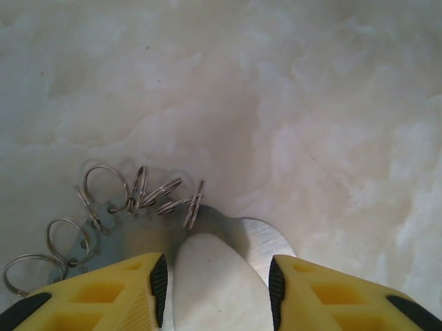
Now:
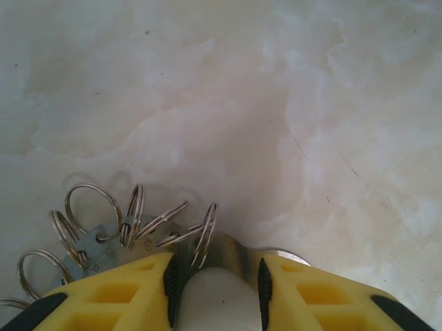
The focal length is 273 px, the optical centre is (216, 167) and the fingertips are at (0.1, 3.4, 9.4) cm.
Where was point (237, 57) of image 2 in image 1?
[219, 68]
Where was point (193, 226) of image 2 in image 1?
[184, 200]
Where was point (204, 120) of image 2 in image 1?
[193, 117]
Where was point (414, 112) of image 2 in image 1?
[360, 111]
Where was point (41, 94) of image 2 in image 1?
[62, 96]
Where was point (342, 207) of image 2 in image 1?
[304, 186]
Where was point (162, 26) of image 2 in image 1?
[160, 43]
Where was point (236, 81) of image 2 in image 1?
[219, 86]
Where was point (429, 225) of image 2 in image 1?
[372, 200]
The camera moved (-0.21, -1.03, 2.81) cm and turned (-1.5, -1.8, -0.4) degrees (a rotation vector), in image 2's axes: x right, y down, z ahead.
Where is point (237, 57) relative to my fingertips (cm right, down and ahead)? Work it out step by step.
In image 1: (219, 68)
Lens distortion: small
Without the rotation = (219, 68) rotated by (1.5, 1.8, 0.4) degrees = (228, 60)
Disparity in x = 228 - 237 = -9 px, too small to triangulate
Depth by eye ≈ 11.4 cm
Right of the camera = (x - centre x) × depth / focal length = (237 - 216) × 11.4 / 273 = 0.9 cm
Down from the camera = (y - centre y) × depth / focal length = (57 - 167) × 11.4 / 273 = -4.6 cm
From the fingertips = (right, down, depth) - fingertips = (0.9, -4.6, 11.4) - (0.1, 3.4, 9.4) = (0.8, -8.0, 2.0) cm
Would closing now pinch that exact spot? no
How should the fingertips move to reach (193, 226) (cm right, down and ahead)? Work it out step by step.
In image 1: (184, 200)
Lens distortion: small
Without the rotation = (184, 200) rotated by (1.5, 1.8, 0.4) degrees = (193, 192)
Disparity in y = 192 - 226 = -34 px
Pixels from centre = 192 - 167 = 25 px
Depth = (focal length × move down - pixels from centre × move ahead) / disparity = (273 × (-1.03) - 25 × 2.81) / (-34) = (-281.19 - 70.25) / (-34) = -351.44 / (-34) = 10.3 cm
Right of the camera = (x - centre x) × depth / focal length = (193 - 216) × 10.3 / 273 = -0.9 cm
Down from the camera = (y - centre y) × depth / focal length = (226 - 167) × 10.3 / 273 = 2.2 cm
From the fingertips = (right, down, depth) - fingertips = (-0.9, 2.2, 10.3) - (0.1, 3.4, 9.4) = (-1.0, -1.2, 0.9) cm
Would closing now pinch that exact spot? maybe
